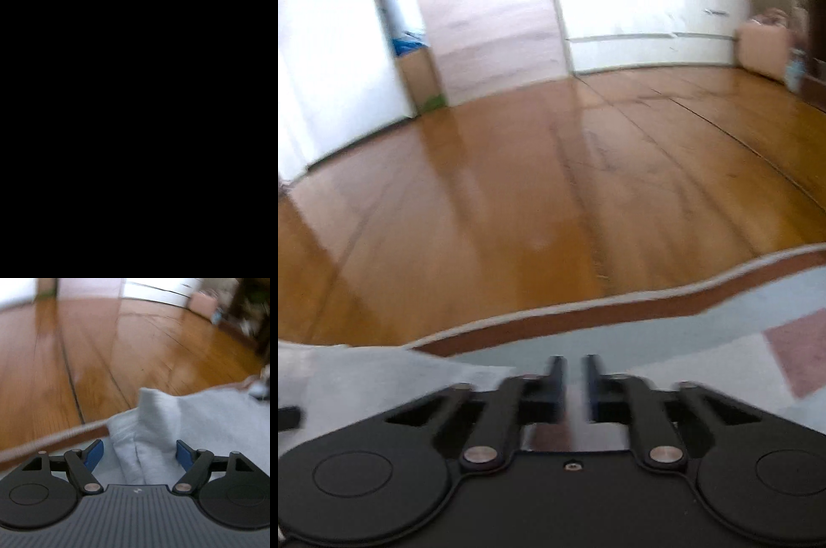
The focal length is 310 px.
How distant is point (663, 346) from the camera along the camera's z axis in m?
0.177

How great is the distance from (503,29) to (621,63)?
1.366 feet

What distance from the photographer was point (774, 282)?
0.605 feet

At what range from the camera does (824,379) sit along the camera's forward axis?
0.129 meters

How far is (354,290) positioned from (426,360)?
0.573 feet

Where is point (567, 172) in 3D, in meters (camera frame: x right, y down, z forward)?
(0.019, -0.127, 0.380)

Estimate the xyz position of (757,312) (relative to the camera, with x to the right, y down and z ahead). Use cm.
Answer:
(13.2, 2.3, 17.3)

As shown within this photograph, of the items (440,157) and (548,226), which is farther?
(440,157)

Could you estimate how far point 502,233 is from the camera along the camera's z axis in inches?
12.34

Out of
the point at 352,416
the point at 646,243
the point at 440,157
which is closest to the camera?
the point at 352,416

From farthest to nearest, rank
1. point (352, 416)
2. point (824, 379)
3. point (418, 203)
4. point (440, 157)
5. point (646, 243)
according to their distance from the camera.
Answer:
1. point (440, 157)
2. point (418, 203)
3. point (646, 243)
4. point (352, 416)
5. point (824, 379)

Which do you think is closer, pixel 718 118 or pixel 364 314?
pixel 364 314

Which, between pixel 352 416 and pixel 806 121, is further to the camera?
pixel 806 121

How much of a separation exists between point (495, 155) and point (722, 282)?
0.404 metres

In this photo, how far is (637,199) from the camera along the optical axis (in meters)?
0.306

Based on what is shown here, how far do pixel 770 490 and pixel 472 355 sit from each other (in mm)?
193

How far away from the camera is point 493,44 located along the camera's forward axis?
2.749ft

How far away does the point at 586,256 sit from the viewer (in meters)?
0.260

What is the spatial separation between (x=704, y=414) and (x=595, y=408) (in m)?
0.033

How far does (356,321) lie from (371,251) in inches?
4.95

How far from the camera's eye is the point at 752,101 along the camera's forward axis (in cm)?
52.4

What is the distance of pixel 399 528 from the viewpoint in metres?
0.033

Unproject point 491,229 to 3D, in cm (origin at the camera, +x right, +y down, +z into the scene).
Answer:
(-6.3, -4.6, 32.3)
